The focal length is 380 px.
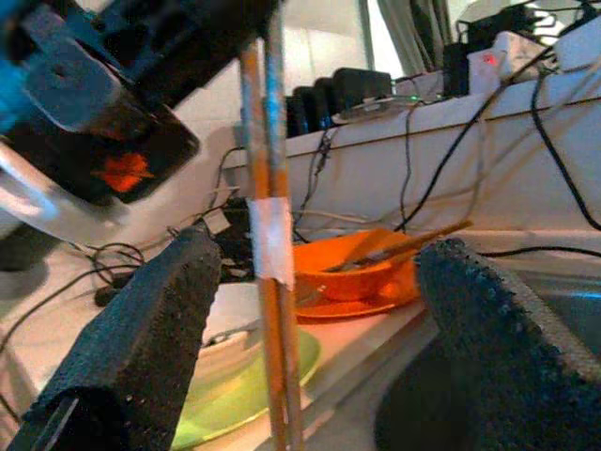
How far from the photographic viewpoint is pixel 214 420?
30.3cm

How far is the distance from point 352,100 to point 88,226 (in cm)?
68.6

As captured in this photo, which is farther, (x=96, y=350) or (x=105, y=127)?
(x=105, y=127)

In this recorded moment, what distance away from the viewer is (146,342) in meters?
0.06

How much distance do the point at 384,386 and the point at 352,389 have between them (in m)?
0.03

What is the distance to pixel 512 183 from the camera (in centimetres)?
51.4

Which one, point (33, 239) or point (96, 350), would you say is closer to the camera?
point (96, 350)

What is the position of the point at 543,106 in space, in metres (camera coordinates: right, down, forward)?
(0.298, -0.138, 0.448)

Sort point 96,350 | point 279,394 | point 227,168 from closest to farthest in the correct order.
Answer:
point 96,350 → point 279,394 → point 227,168

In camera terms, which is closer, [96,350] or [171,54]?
[96,350]

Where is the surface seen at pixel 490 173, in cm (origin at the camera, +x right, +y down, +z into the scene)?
(27.4, -6.8, 52.8)

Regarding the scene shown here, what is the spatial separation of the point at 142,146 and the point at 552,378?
0.364ft

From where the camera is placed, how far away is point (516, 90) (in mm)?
471

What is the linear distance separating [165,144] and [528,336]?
0.10 metres

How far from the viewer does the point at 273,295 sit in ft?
0.46

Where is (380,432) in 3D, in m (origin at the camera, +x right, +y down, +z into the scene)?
(0.061, 0.155, 0.272)

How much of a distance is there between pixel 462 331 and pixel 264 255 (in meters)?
0.07

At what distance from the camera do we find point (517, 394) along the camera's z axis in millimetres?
66

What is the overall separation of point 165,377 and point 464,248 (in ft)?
0.24

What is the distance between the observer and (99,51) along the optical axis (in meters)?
0.10

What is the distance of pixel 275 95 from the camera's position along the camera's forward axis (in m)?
0.13

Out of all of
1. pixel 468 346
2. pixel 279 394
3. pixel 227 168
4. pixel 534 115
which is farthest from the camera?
pixel 227 168

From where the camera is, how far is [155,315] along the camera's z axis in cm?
6.7
